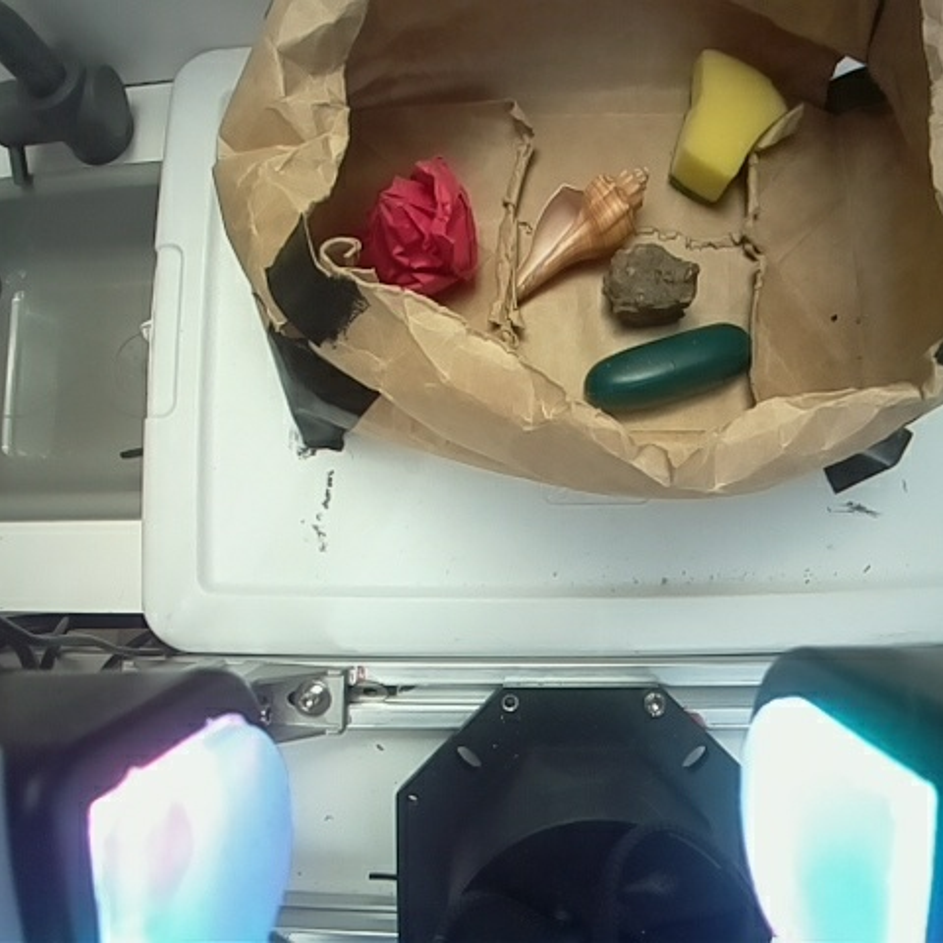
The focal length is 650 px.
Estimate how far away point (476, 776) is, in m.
0.258
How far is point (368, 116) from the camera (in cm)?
29.7
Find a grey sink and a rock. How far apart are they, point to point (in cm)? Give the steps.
Grey sink: pixel (18, 376), depth ~ 38.7 cm
Rock: pixel (647, 283), depth ~ 26.1 cm
Offset across the image ~ 35.8 cm
Depth offset = 38.7 - 26.1 = 12.6 cm
Straight-line distance = sqrt(offset across the image**2 + depth offset**2) = sqrt(35.8**2 + 12.6**2) = 38.0 cm
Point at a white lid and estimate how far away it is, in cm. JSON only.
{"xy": [596, 570], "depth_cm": 28.3}
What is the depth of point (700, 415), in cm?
27.9
